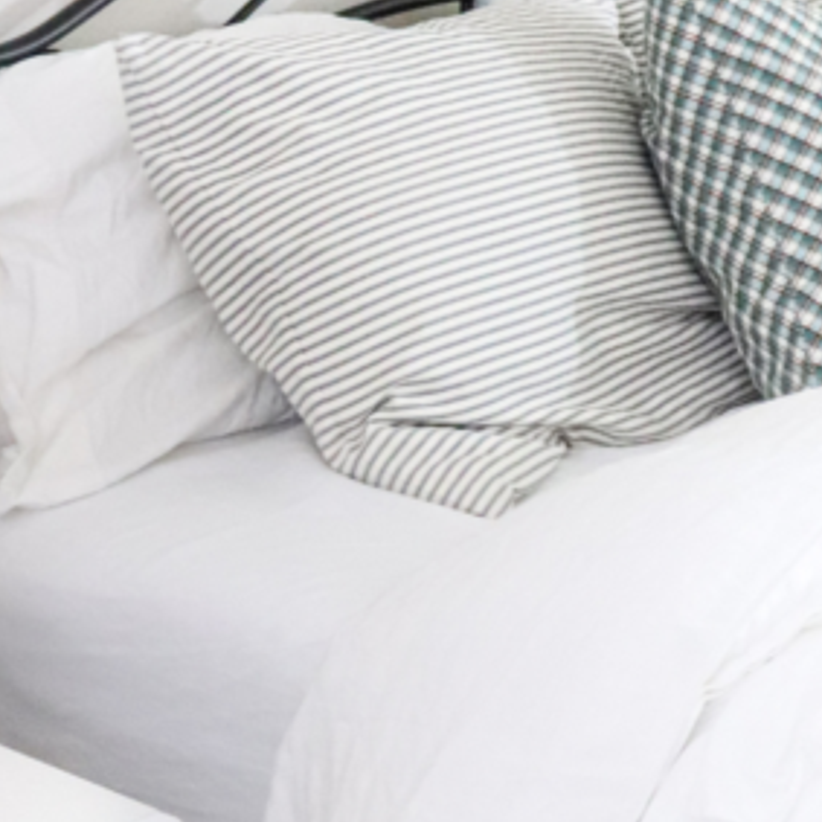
Camera-to-striped pillow @ [437, 236] range, in feet? 9.2 ft
